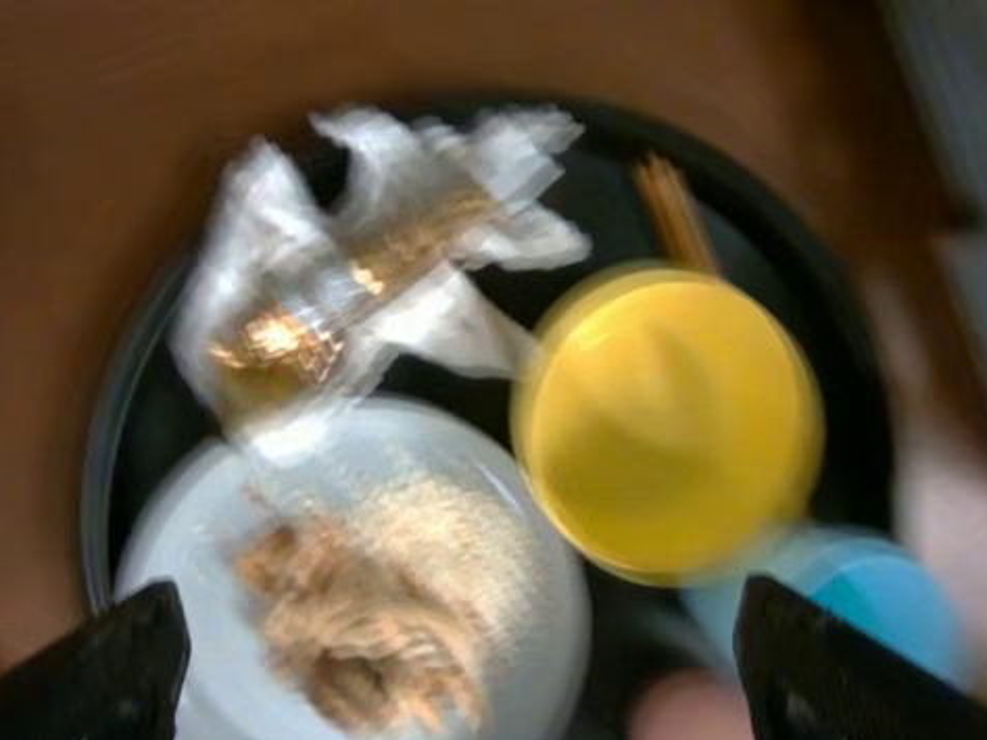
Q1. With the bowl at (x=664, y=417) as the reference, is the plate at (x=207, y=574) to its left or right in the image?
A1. Left.

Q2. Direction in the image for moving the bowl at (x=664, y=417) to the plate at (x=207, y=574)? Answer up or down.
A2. Down.

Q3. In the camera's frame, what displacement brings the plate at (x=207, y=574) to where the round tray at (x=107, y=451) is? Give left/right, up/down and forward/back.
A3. Left: 3.7cm, up: 5.1cm, back: 0.9cm.

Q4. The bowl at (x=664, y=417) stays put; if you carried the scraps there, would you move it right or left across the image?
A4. Right.

